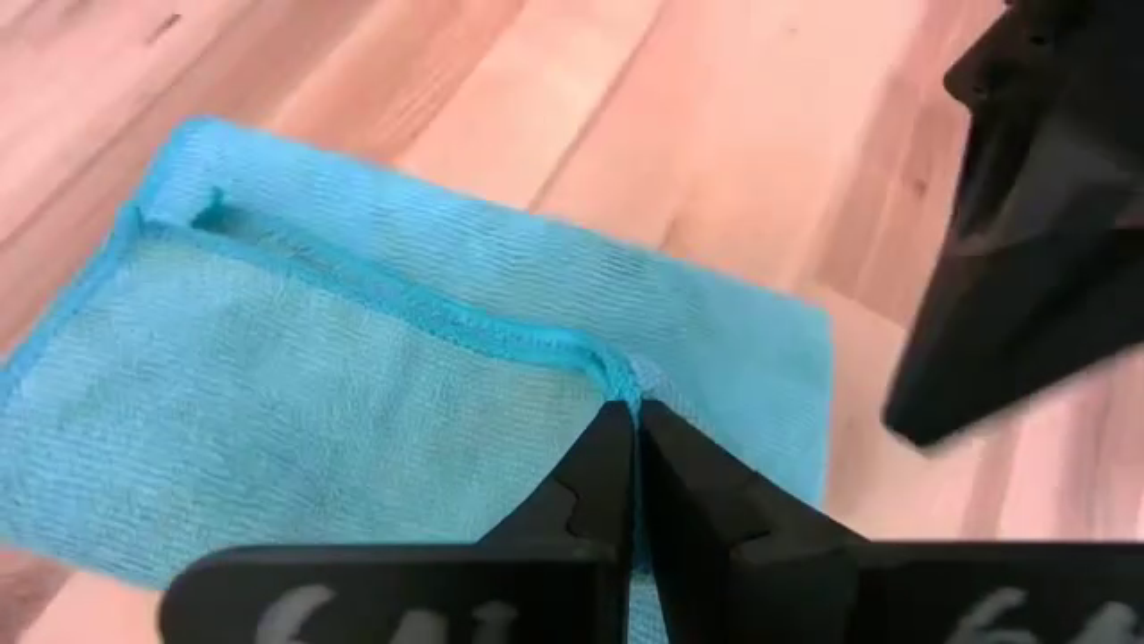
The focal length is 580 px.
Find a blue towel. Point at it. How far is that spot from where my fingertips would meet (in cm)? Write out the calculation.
Where the fingertips would meet: pixel (630, 429), depth ~ 11.0 cm
Blue towel: pixel (358, 394), depth ~ 15.8 cm
Ahead = object depth - fingertip depth = 15.8 - 11.0 = 4.8 cm
Right of the fingertips ~ -7.0 cm
Down from the fingertips ~ -0.1 cm
Distance = sqrt(ahead**2 + right**2 + down**2) = sqrt(4.8**2 + (-7.0)**2 + (-0.1)**2) = 8.5 cm
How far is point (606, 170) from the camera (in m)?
0.200
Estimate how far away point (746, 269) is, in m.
0.196
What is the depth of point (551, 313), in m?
0.175
